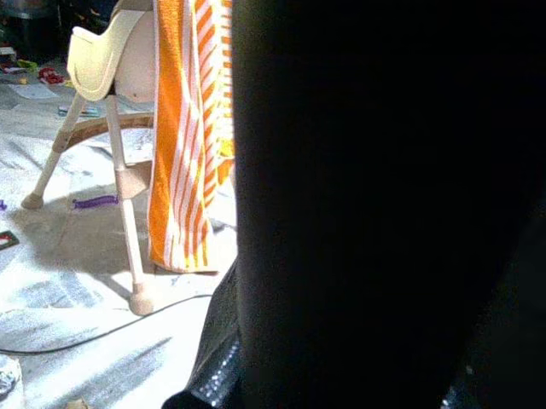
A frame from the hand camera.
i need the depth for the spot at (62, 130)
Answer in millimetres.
1070 millimeters

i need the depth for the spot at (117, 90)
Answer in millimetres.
920 millimeters

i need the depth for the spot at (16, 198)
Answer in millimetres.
1308 millimeters

